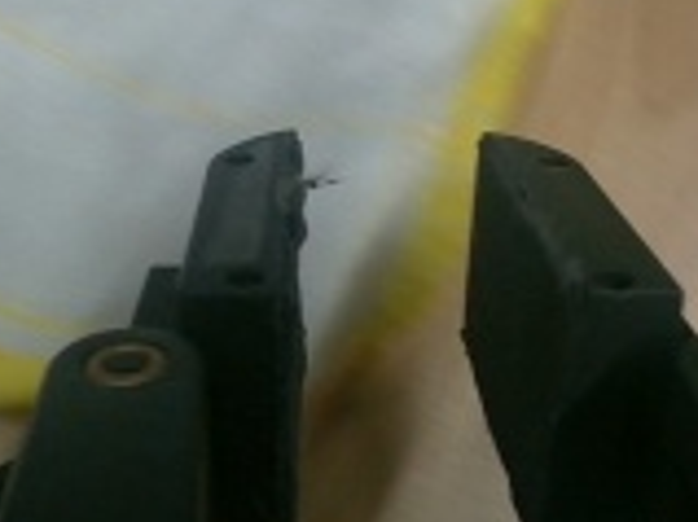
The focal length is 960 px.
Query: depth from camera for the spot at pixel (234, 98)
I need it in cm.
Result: about 13.9 centimetres
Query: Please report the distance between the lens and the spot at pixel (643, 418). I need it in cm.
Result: about 8.0 centimetres
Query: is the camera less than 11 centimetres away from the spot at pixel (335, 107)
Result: no
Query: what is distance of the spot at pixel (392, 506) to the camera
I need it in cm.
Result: about 12.1 centimetres
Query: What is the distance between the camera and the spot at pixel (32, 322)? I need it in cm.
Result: about 12.4 centimetres
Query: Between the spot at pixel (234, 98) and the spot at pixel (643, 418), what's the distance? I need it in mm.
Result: about 81 millimetres
